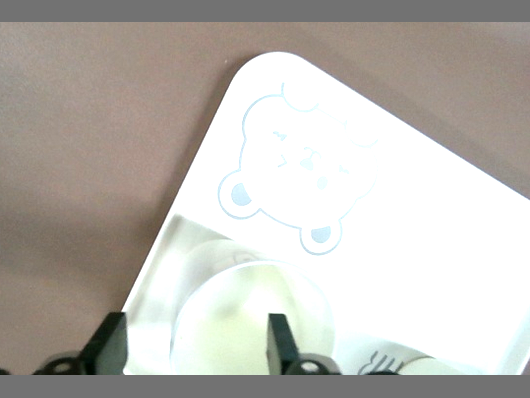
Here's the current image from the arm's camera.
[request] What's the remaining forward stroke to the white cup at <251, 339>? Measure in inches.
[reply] 2.5 in.
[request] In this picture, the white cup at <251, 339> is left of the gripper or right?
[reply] Right.
